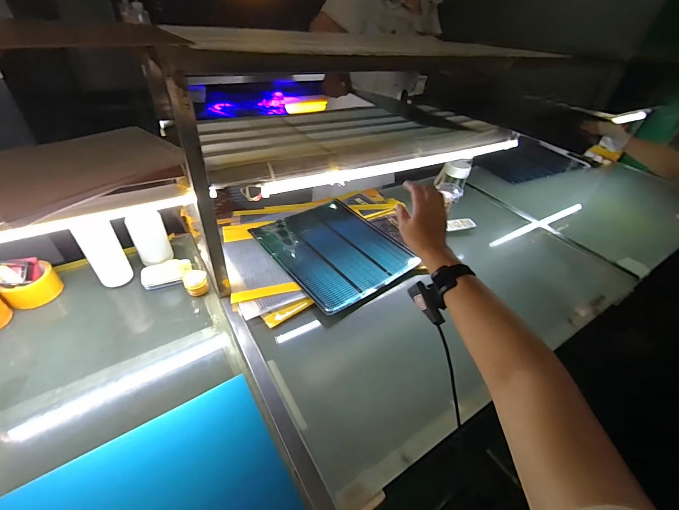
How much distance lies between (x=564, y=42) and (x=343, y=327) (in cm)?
173.9

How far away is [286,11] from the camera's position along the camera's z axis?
2.002 metres

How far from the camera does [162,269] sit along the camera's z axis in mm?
763

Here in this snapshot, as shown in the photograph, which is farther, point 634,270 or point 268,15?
point 268,15

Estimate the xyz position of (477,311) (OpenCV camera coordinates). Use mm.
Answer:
(173, 72, 391)

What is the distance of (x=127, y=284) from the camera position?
0.754 m

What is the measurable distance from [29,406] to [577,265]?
1478mm

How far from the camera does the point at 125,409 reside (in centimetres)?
55.4

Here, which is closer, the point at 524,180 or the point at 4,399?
the point at 4,399

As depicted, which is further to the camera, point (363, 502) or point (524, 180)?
point (524, 180)

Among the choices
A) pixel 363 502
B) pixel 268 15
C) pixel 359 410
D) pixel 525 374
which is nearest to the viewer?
pixel 525 374

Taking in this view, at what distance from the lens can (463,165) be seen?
1.085 meters

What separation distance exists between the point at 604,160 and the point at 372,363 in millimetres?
1654

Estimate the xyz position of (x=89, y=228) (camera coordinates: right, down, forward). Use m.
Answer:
(-0.536, -0.057, 0.666)

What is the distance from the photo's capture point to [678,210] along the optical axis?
1112 mm

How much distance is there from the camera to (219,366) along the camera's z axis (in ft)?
2.052

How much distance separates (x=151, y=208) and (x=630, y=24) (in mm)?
1905

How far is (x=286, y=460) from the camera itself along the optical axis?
19.87 inches

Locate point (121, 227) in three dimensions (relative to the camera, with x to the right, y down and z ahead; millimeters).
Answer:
(-505, -63, 718)

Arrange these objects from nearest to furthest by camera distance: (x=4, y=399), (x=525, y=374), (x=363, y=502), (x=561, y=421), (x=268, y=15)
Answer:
1. (x=561, y=421)
2. (x=525, y=374)
3. (x=363, y=502)
4. (x=4, y=399)
5. (x=268, y=15)

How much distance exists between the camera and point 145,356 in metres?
0.627

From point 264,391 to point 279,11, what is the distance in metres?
2.325

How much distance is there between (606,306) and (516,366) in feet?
2.497
